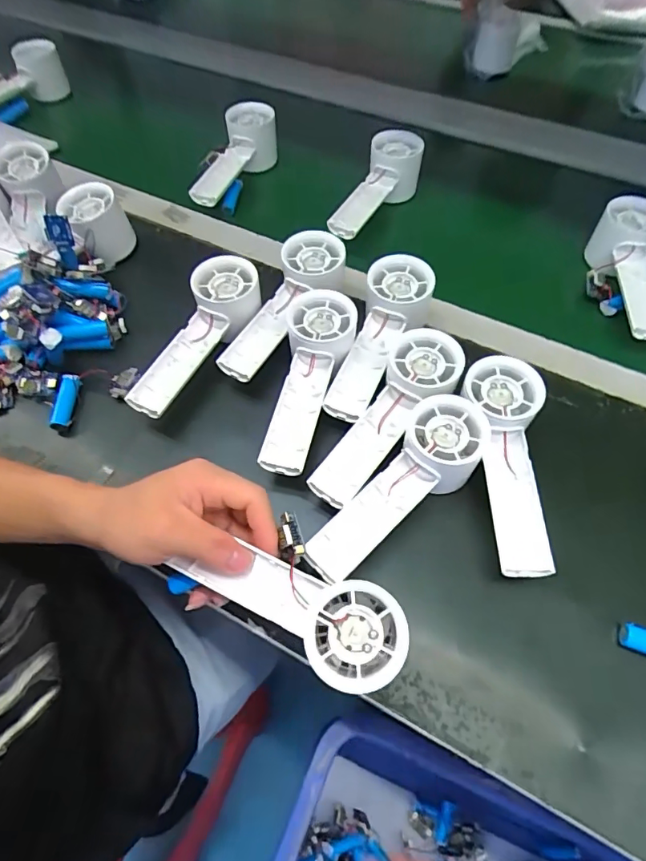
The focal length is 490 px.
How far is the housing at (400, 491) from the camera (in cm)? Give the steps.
Opposite edges: (473, 404), (330, 583)
True span ≈ 16.8 cm
Apparent span = sqrt((473 - 330)^2 + (583 - 404)^2) = 229 px
Depth = focal length * true span / apparent span = 490 * 16.8 / 229 = 35.9 cm
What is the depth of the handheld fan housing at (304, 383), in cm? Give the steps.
Opposite edges: (328, 290), (290, 476)
True span ≈ 15.4 cm
Apparent span = sqrt((328 - 290)^2 + (476 - 290)^2) = 190 px
Depth = focal length * true span / apparent span = 490 * 15.4 / 190 = 39.7 cm
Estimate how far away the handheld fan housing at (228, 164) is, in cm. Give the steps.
Opposite edges: (261, 102), (212, 208)
True span ≈ 13.6 cm
Apparent span = sqrt((261 - 212)^2 + (208 - 102)^2) = 117 px
Depth = focal length * true span / apparent span = 490 * 13.6 / 117 = 57.0 cm
